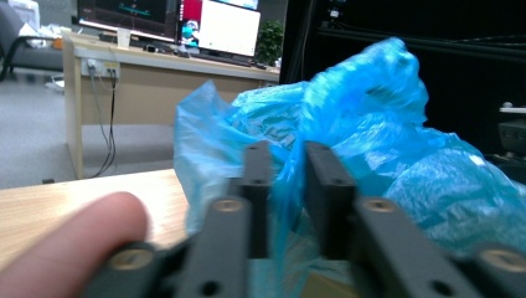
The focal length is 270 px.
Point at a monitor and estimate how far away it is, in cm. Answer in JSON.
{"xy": [148, 16], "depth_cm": 177.6}
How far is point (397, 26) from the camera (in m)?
1.26
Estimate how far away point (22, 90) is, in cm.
264.6
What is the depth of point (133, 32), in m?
1.75
